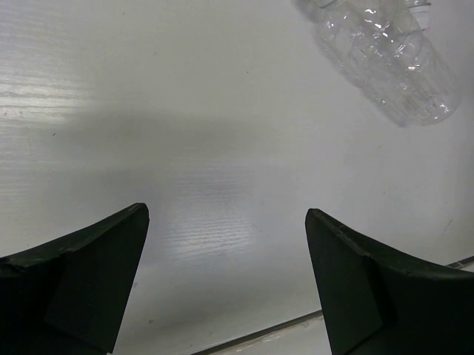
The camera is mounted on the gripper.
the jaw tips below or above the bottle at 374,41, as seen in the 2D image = below
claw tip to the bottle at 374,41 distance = 28.6cm
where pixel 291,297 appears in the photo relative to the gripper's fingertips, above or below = below
